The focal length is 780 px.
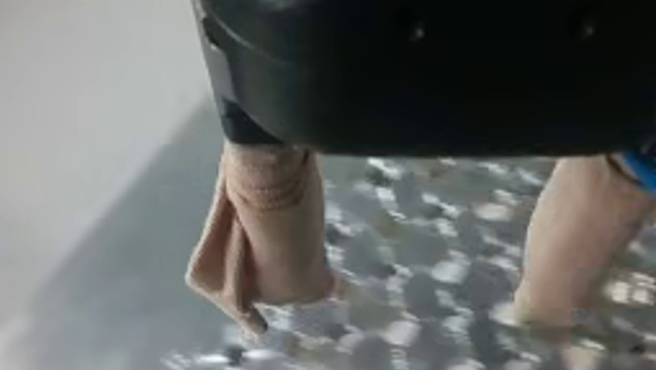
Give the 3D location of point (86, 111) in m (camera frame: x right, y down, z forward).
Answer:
(-0.340, -0.102, 1.144)

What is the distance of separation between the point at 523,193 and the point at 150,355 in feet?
0.348

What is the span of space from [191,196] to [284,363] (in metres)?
0.056

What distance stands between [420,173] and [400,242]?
0.020m

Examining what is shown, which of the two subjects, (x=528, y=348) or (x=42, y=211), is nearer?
(x=528, y=348)

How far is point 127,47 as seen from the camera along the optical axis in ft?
3.838

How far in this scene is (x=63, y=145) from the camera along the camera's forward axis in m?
1.132

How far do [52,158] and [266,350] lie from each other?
100.3 centimetres

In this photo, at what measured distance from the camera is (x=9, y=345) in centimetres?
22.0

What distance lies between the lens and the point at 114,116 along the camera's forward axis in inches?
44.45

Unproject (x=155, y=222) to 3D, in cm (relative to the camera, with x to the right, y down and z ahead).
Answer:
(-4.8, 1.1, 22.3)

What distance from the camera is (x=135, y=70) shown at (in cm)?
115.0

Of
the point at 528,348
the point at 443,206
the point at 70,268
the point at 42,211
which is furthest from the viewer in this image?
the point at 42,211

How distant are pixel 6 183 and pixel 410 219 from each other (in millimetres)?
1041

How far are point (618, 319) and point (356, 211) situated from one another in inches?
2.82

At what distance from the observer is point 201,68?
112.3 cm

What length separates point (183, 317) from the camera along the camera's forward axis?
20.9cm

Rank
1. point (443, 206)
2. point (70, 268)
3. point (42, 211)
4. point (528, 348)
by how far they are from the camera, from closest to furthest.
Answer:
point (528, 348) → point (443, 206) → point (70, 268) → point (42, 211)

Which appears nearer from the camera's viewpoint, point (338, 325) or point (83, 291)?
point (338, 325)

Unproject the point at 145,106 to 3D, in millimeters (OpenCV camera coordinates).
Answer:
(-254, -109, 1123)

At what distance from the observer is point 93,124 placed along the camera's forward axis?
1.133 meters

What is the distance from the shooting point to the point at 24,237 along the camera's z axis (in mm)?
1090
